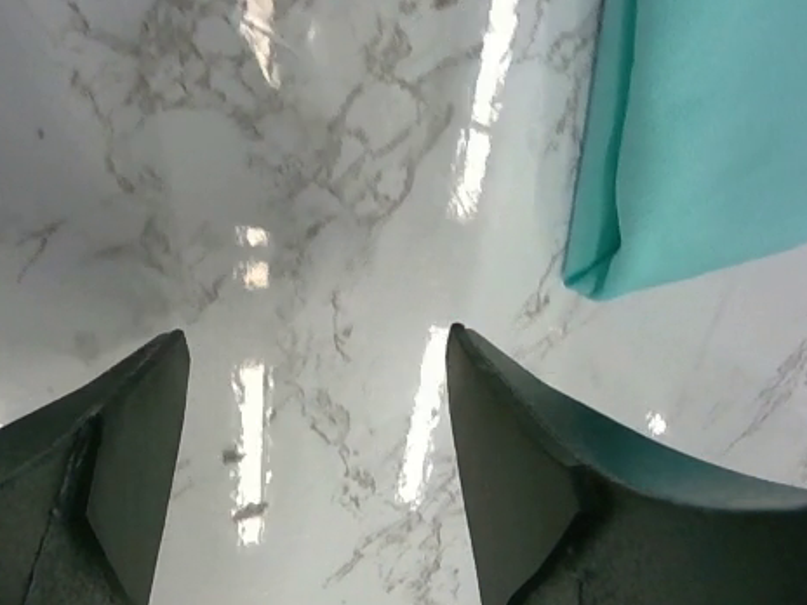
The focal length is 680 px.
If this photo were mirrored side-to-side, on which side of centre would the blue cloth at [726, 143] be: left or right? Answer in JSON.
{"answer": "left"}

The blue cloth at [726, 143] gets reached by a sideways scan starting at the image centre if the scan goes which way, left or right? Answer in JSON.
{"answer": "right"}

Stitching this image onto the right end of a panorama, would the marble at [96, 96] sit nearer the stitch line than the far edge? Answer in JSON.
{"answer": "yes"}

